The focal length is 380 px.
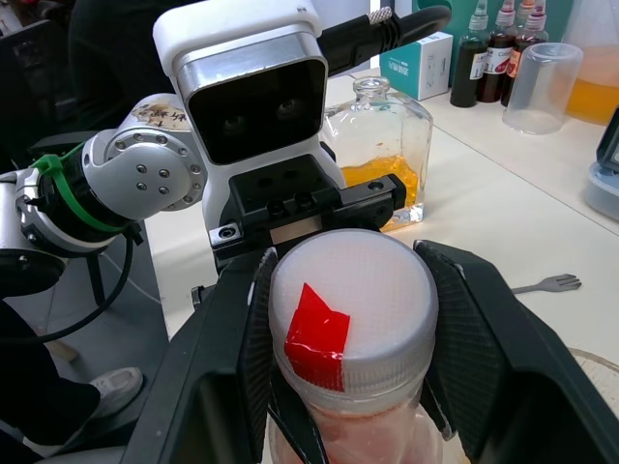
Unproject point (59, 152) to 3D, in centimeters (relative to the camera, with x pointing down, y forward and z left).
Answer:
(-5.0, 25.8, 17.1)

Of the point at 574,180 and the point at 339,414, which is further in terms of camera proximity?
the point at 574,180

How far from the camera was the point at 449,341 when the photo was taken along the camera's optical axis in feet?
0.246

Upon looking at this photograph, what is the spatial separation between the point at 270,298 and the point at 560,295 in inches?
12.31

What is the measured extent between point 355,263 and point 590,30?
1.668 feet

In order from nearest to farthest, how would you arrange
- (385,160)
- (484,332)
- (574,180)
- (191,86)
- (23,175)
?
(484,332), (191,86), (23,175), (385,160), (574,180)

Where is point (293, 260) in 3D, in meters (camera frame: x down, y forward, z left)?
(0.008, 0.088, 0.004)

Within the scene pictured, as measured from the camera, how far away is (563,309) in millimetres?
296

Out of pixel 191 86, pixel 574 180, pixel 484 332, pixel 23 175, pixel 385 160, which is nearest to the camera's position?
pixel 484 332

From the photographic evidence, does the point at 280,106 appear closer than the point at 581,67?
Yes

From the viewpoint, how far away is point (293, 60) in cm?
9.7

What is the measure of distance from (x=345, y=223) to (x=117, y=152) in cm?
13.6

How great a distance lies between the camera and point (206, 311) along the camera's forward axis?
0.218 ft

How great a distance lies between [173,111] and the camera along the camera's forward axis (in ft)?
0.682

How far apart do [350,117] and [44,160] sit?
0.214 m

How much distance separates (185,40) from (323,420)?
0.100 meters

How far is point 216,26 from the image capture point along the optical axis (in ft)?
0.331

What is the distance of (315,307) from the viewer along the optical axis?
0.258 feet

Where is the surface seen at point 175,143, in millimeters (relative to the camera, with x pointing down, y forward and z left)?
(-44, 202, 71)

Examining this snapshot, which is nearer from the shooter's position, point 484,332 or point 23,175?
point 484,332

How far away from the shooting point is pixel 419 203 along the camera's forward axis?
36.6 centimetres

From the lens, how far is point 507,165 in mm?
449

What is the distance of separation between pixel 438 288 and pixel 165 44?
0.300 ft
